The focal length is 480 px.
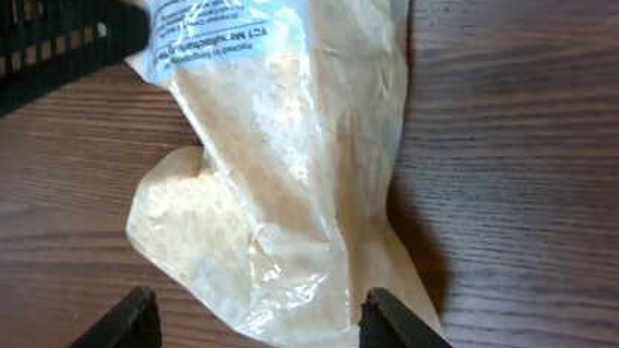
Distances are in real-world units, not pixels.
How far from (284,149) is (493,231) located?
9.5 centimetres

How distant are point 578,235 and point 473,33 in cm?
8.5

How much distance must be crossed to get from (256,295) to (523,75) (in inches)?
4.85

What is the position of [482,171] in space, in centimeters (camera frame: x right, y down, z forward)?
(6.6, -0.1, 19.4)

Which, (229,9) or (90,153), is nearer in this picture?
(229,9)

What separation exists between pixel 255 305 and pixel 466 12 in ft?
0.426

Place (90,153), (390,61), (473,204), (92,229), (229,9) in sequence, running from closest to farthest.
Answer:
1. (229,9)
2. (390,61)
3. (473,204)
4. (90,153)
5. (92,229)

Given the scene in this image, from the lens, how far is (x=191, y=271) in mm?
188

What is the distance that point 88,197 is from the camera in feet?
0.899

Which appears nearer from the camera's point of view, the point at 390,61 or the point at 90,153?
the point at 390,61

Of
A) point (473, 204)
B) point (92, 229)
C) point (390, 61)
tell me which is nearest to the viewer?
point (390, 61)

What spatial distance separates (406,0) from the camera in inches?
6.78

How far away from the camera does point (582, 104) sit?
17.4 centimetres

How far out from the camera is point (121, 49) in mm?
174

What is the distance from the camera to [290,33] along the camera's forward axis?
152mm

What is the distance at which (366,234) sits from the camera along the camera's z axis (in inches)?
7.24

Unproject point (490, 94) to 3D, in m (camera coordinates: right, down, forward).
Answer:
(0.065, -0.029, 0.181)

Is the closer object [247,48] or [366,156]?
[247,48]

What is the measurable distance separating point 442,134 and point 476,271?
0.200ft

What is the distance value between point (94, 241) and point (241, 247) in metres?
0.151

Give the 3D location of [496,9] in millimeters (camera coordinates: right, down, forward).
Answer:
(64, -57, 170)

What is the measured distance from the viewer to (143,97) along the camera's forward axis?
23.3 cm

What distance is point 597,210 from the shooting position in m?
0.186
